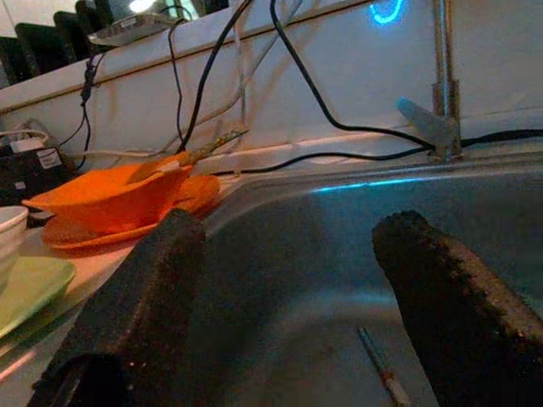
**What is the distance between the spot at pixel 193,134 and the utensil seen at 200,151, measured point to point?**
6.2 inches

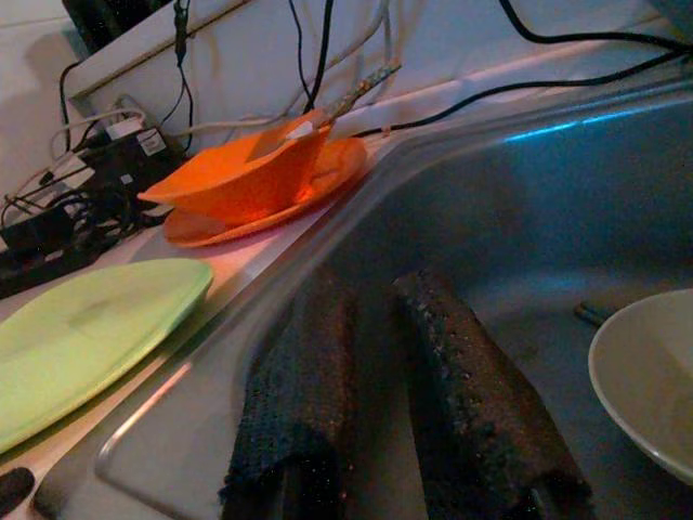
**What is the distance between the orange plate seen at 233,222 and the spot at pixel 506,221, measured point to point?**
9.6 inches

